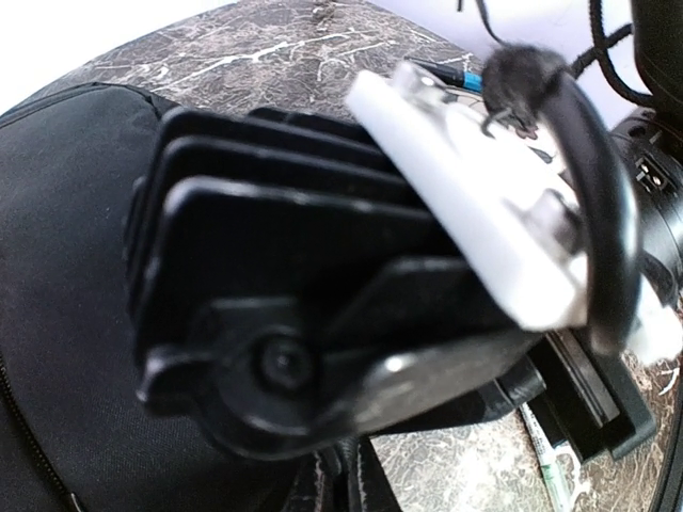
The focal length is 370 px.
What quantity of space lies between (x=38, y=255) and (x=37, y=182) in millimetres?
46

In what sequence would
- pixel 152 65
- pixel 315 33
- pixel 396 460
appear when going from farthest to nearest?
1. pixel 315 33
2. pixel 152 65
3. pixel 396 460

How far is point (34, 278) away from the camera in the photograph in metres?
0.11

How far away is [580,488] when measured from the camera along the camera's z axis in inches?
7.03

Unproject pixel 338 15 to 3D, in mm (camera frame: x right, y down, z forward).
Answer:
(9, -339, 437)

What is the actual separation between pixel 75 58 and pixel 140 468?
45.0 cm

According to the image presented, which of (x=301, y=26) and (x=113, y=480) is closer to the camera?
(x=113, y=480)

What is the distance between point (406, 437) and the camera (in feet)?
0.61

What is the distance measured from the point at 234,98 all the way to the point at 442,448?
32.0cm

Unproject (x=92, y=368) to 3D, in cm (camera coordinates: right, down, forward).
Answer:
(-7.8, 3.6, 9.8)

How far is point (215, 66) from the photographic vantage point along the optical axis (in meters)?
0.33

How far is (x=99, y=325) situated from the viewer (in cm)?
10.7

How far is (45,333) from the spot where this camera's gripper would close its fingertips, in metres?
0.11

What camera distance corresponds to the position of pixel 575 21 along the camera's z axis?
355 mm

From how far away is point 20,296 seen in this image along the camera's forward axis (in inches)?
4.00

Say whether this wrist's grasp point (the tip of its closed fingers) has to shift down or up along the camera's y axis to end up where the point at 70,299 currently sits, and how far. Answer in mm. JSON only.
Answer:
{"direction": "up", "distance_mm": 39}

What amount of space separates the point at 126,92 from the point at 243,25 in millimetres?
280

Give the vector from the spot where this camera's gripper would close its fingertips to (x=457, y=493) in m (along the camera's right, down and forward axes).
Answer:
(0.070, 0.082, 0.080)

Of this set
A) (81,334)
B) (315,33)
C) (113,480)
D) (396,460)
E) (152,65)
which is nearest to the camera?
(113,480)

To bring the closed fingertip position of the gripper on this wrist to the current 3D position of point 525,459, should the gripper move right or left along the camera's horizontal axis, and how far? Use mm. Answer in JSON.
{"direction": "right", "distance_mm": 121}

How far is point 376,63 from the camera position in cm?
37.7

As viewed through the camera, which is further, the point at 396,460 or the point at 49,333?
the point at 396,460

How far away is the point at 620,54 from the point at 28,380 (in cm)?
64.7

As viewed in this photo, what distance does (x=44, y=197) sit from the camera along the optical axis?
0.427 feet

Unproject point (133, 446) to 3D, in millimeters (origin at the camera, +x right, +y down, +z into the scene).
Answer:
(-60, 57, 89)

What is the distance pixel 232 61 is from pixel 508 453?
419 millimetres
